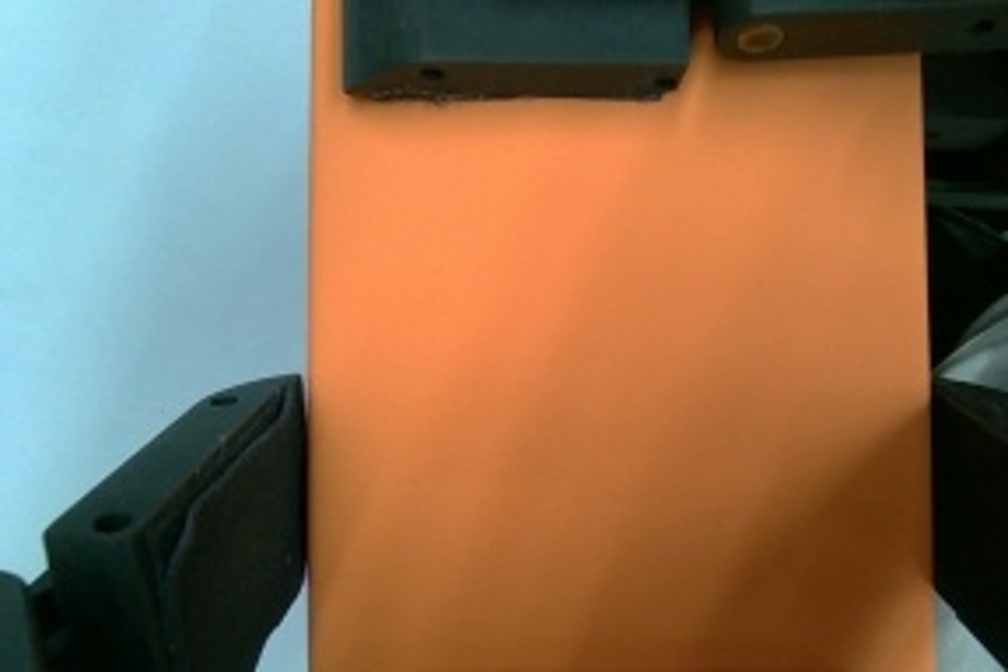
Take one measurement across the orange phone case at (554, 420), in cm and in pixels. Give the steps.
Actual span: about 6.9 cm
Edges: (316, 420), (925, 420)
Span in the image = 925 - 316 = 609 px
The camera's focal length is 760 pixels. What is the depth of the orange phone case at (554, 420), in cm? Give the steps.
Depth = focal length * actual span / span in the image = 760 * 6.9 / 609 = 8.6 cm
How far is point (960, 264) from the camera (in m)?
0.370
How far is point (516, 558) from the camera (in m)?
0.089
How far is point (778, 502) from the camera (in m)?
0.089
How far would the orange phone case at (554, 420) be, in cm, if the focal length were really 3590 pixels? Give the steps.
Depth = focal length * actual span / span in the image = 3590 * 6.9 / 609 = 40.7 cm
